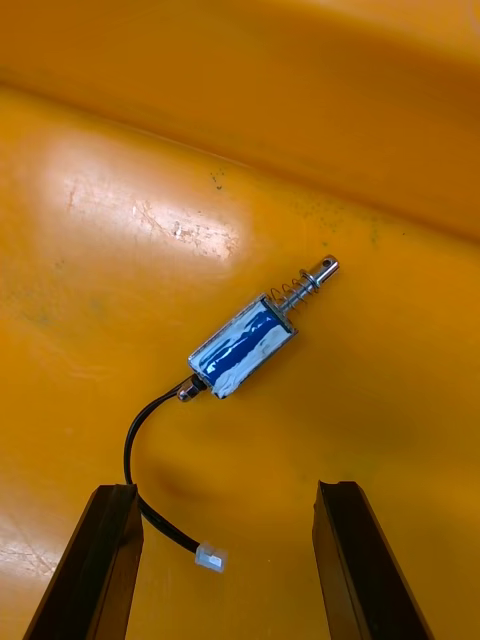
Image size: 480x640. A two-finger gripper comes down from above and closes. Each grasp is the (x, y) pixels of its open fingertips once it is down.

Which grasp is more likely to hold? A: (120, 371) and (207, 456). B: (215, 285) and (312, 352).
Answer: B

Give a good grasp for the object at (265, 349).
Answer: [[228, 272], [311, 364]]

